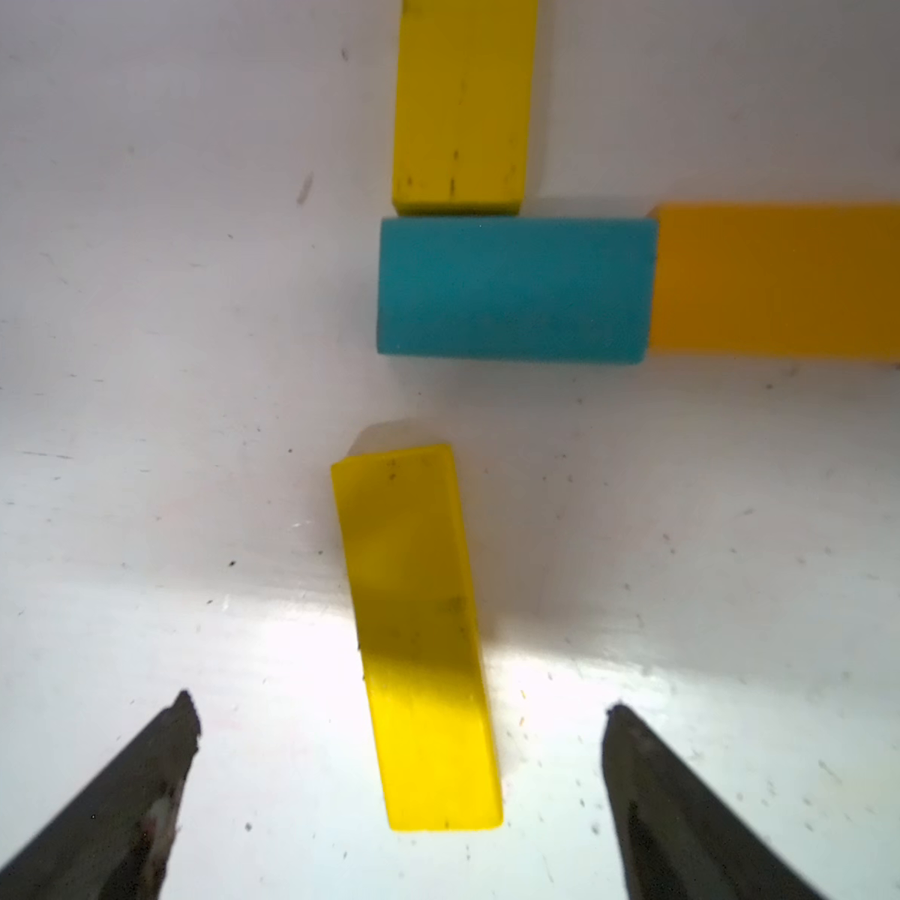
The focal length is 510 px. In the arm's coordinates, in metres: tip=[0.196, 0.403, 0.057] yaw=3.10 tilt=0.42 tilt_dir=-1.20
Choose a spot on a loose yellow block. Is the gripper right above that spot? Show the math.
Loose yellow block: at (412, 640)
Where the gripper would land: (407, 655)
Offset right in the image ≈ 0.001 m
Offset up in the image ≈ 0.004 m
Image right, in the arm's axes = (cos(yaw), sin(yaw)) = (cos(3.10), sin(3.10)) = (-0.999, 0.042)
Image up, in the arm's axes = (-sin(yaw), cos(yaw)) = (-0.042, -0.999)
Move = offset right · image right + offset up · image up = 0.001 · (-0.999, 0.042) + 0.004 · (-0.042, -0.999) = (-0.001, -0.004) m
New position = tip + move = (0.196, 0.403) + (-0.001, -0.004) = (0.195, 0.399) m
Distance to move = √((-0.001)² + (-0.004)²) = 0.004 m
Lined up (within 0.02 m)? 0.004 < 0.02, so yes
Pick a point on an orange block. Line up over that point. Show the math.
Orange block: at (810, 281)
Where the gripper would land: (407, 655)
Offset right in the image ≈ 0.083 m
Offset up in the image ≈ 0.083 m
Image right, in the arm's axes = (cos(yaw), sin(yaw)) = (cos(3.10), sin(3.10)) = (-0.999, 0.042)
Image up, in the arm's axes = (-sin(yaw), cos(yaw)) = (-0.042, -0.999)
Move = offset right · image right + offset up · image up = 0.083 · (-0.999, 0.042) + 0.083 · (-0.042, -0.999) = (-0.086, -0.079) m
New position = tip + move = (0.196, 0.403) + (-0.086, -0.079) = (0.110, 0.324) m
Distance to move = √((-0.086)² + (-0.079)²) = 0.117 m
Lined up to begin with (within 0.02 m)? 0.117 ≥ 0.02, so no
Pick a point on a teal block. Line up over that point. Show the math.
Teal block: at (513, 288)
Where the gripper would land: (407, 655)
Offset right in the image ≈ 0.023 m
Offset up in the image ≈ 0.082 m
Image right, in the arm's axes = (cos(yaw), sin(yaw)) = (cos(3.10), sin(3.10)) = (-0.999, 0.042)
Image up, in the arm's axes = (-sin(yaw), cos(yaw)) = (-0.042, -0.999)
Move = offset right · image right + offset up · image up = 0.023 · (-0.999, 0.042) + 0.082 · (-0.042, -0.999) = (-0.026, -0.081) m
New position = tip + move = (0.196, 0.403) + (-0.026, -0.081) = (0.170, 0.322) m
Distance to move = √((-0.026)² + (-0.081)²) = 0.085 m
Lined up to begin with (within 0.02 m)? 0.085 ≥ 0.02, so no
